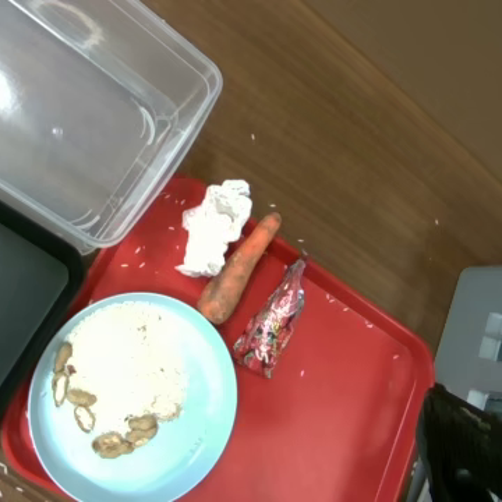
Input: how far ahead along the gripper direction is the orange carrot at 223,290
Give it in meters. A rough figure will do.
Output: roughly 0.29 meters
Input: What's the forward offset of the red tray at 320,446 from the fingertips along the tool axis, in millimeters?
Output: roughly 265 millimeters
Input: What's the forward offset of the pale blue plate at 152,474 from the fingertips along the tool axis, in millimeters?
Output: roughly 203 millimeters
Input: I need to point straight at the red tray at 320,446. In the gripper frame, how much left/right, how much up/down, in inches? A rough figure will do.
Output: right 5 inches and down 13 inches
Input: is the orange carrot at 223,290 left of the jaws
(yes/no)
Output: no
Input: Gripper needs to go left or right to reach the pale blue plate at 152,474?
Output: left
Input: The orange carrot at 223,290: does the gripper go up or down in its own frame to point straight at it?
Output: down
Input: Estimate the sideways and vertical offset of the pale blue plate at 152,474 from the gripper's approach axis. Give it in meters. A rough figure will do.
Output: left 0.04 meters and down 0.28 meters
